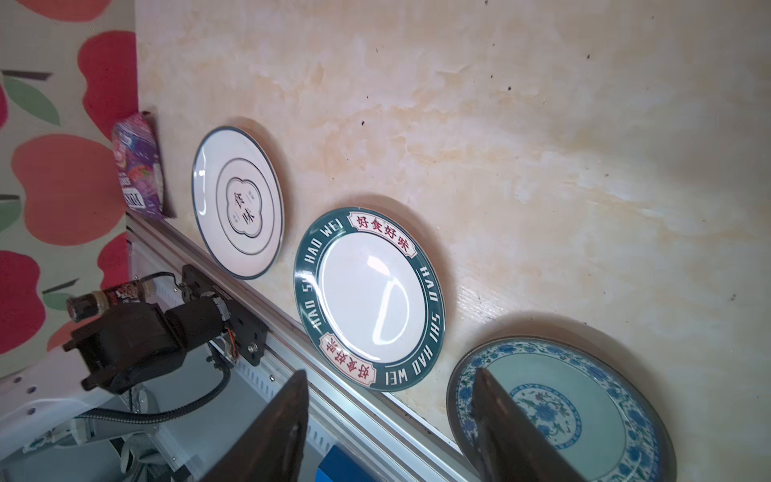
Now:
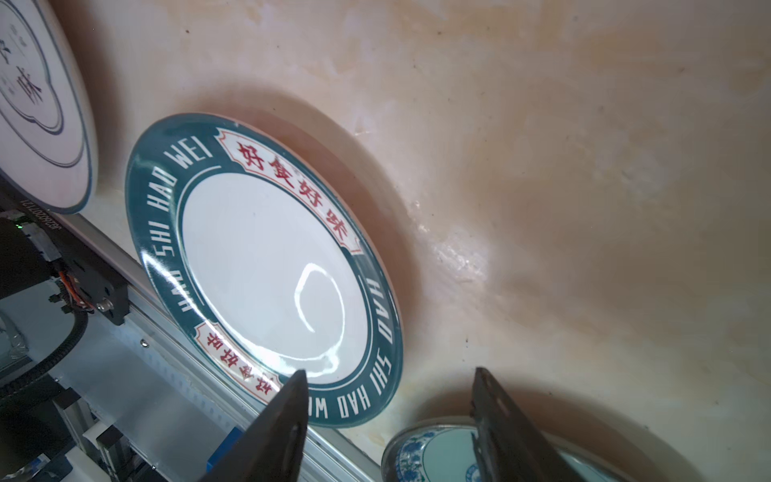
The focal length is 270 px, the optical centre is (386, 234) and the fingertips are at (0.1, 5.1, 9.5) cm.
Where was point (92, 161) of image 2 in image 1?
[280, 244]
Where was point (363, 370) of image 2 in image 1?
[425, 336]
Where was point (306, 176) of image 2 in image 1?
[389, 222]
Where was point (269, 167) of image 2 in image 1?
[370, 225]
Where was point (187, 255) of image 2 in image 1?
[317, 290]
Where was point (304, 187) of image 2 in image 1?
[387, 229]
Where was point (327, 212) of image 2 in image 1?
[398, 239]
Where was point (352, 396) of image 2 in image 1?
[421, 356]
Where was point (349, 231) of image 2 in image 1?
[409, 243]
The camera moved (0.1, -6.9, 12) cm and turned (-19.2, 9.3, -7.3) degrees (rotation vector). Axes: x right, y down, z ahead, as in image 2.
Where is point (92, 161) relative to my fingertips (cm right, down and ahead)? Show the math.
Same point in image 1: (280, 244)
Lens distortion: small
Corrected for the turn = (280, 244) rotated by (19.2, -9.3, 7.3) degrees = (223, 129)
Parallax in x = 223 − 92 = 131 px
Pixels from centre = 223 − 386 = -163 px
Depth = (focal length × move right − pixels from centre × move ahead) / parallax = (270 × 0.1 − (-163) × 12) / 131 = (27 − (-1956)) / 131 = 1983 / 131 = 15.1 cm
Right of the camera ≈ -16.5 cm
Down from the camera ≈ -3.8 cm
Offset = (right, down, depth) − fingertips = (-16.5, -3.8, 15.1) − (0.1, 5.1, 9.5) = (-16.6, -8.9, 5.6) cm
Between the fingers? no
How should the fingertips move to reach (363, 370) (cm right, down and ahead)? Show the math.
Same point in image 1: (425, 336)
Lens distortion: small
Corrected for the turn = (425, 336) rotated by (19.2, -9.3, 7.3) degrees = (373, 242)
Parallax in y = 242 − 370 = -128 px
Pixels from centre = 242 − 234 = 8 px
Depth = (focal length × move down − pixels from centre × move ahead) / parallax = (270 × (-6.9) − 8 × 12) / (-128) = (-1863 − 96) / (-128) = -1959 / (-128) = 15.3 cm
Right of the camera ≈ -1.3 cm
Down from the camera ≈ 7.2 cm
Offset = (right, down, depth) − fingertips = (-1.3, 7.2, 15.3) − (0.1, 5.1, 9.5) = (-1.4, 2.1, 5.8) cm
Between the fingers? no
